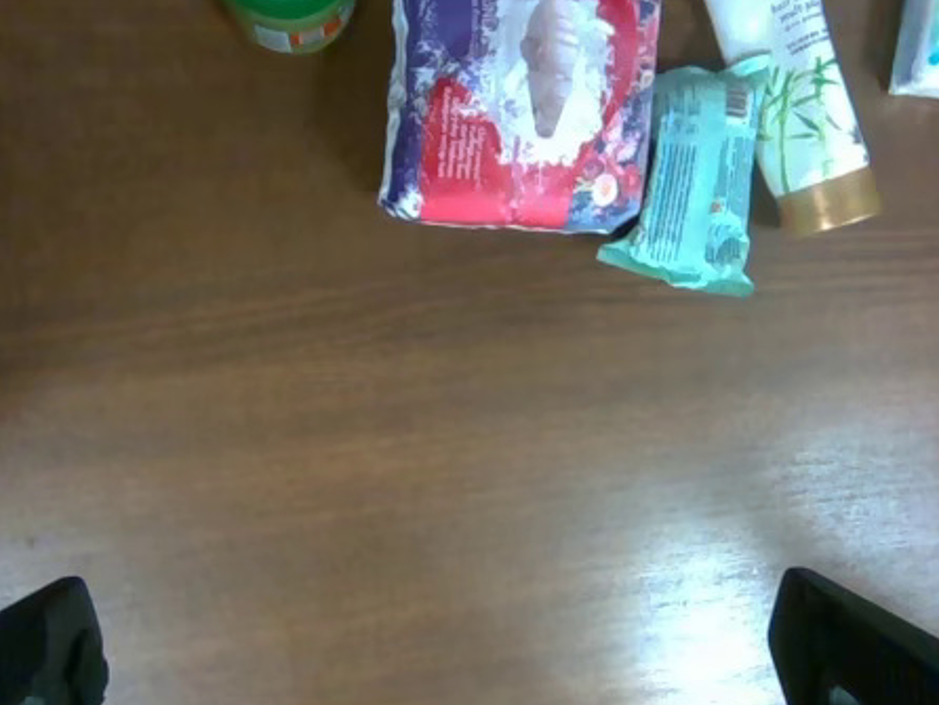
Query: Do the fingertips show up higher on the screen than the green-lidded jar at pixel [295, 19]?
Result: no
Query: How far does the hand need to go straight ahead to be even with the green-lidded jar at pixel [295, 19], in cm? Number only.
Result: 25.7
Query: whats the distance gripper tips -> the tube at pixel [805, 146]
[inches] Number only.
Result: 14.0
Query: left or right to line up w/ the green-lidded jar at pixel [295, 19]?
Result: left
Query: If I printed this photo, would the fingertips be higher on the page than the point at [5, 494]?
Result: no
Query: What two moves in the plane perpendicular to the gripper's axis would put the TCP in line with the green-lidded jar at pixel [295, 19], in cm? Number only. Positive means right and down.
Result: -6.3, -7.9
